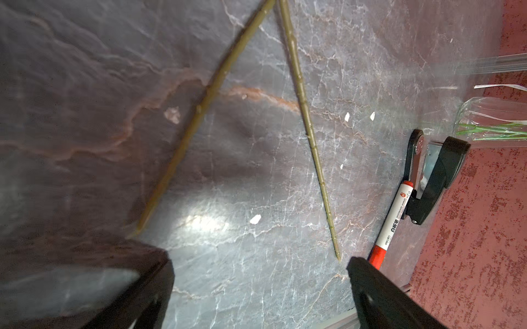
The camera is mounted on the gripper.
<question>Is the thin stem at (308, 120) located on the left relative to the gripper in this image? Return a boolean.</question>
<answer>False</answer>
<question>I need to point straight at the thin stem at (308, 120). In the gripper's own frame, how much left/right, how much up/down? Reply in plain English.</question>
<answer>To line the gripper up with the thin stem at (308, 120) in its own frame, it should move 3.3 cm to the right and 5.5 cm up.</answer>
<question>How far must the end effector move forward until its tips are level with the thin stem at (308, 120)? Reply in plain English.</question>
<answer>Along the tool axis, the thin stem at (308, 120) sits beyond the tool tip by 6.5 cm.</answer>
